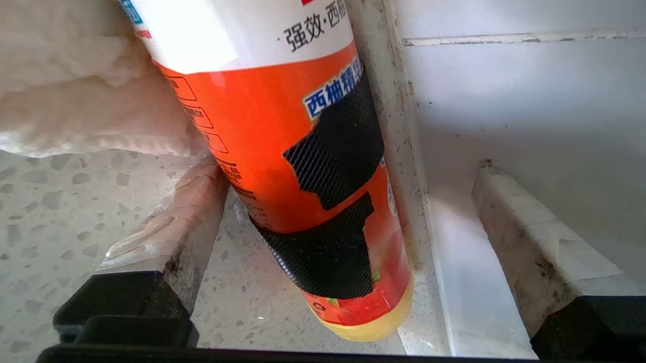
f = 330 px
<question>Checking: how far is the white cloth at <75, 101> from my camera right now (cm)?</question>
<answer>approx. 7.9 centimeters</answer>
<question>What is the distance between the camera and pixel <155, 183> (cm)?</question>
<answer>approx. 10.7 centimeters</answer>
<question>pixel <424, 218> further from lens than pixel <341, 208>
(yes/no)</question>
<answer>yes</answer>
